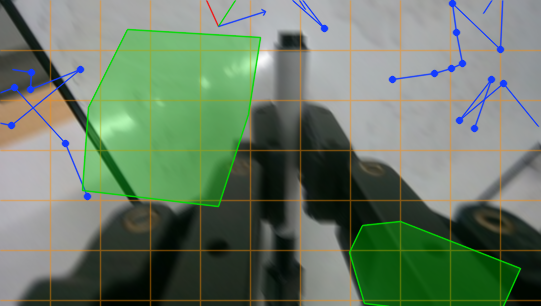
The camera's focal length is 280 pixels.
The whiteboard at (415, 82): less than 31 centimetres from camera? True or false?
True.
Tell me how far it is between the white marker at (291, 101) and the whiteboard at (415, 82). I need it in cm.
10.7 centimetres.
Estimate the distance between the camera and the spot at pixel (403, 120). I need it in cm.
16.6 centimetres.
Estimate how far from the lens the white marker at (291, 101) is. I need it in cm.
10.2 centimetres.
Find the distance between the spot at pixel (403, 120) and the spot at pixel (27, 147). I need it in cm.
32.3 centimetres.
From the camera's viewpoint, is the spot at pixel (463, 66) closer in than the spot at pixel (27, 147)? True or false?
True.
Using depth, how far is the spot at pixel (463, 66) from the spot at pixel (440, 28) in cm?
3.1 centimetres.
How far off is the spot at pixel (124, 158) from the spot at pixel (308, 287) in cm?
10.9 centimetres.
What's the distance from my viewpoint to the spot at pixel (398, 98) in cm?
16.4 centimetres.
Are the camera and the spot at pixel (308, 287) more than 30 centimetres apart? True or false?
False.
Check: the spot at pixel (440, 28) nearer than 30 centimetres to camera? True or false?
True.
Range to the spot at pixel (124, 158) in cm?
11.2 centimetres.
